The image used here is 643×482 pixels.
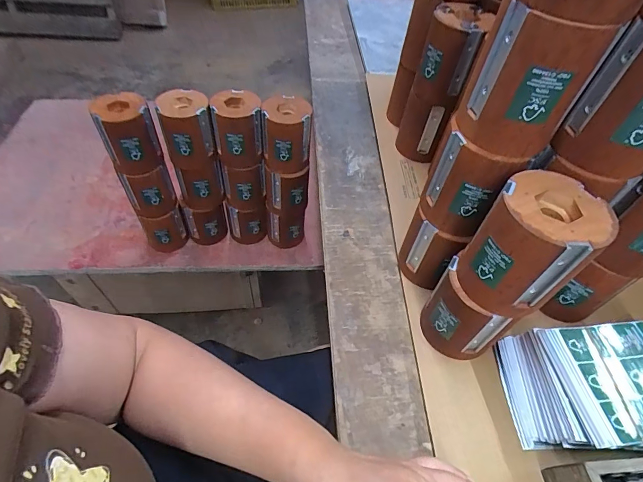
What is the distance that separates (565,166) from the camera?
0.296 m

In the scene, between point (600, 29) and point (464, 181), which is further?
point (464, 181)

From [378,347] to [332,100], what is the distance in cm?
51.5

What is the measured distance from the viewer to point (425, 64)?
1.638 ft

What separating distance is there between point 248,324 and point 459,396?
87.4 cm

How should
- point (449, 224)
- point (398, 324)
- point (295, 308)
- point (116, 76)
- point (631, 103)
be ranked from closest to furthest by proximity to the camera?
point (631, 103)
point (449, 224)
point (398, 324)
point (295, 308)
point (116, 76)

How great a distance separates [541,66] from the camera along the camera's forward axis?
246 millimetres

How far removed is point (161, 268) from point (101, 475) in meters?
0.576

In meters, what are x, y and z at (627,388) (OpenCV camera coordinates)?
(0.276, 0.133, 0.331)

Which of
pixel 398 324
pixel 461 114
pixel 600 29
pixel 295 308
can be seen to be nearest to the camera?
pixel 600 29

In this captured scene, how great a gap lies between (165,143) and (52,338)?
42.8 centimetres

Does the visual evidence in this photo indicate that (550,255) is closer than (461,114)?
Yes

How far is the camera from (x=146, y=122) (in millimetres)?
568

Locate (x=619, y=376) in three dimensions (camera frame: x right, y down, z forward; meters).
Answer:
(0.275, 0.125, 0.339)

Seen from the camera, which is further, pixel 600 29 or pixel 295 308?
pixel 295 308

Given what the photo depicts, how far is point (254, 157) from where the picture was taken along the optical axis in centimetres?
60.9

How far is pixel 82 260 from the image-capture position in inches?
29.16

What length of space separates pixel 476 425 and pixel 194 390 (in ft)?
0.891

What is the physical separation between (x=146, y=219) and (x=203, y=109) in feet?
0.816

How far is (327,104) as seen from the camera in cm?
71.7

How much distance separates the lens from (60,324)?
0.241 meters

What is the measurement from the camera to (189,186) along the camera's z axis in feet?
2.197

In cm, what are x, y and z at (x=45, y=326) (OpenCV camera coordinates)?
(-17.3, 5.3, 23.0)
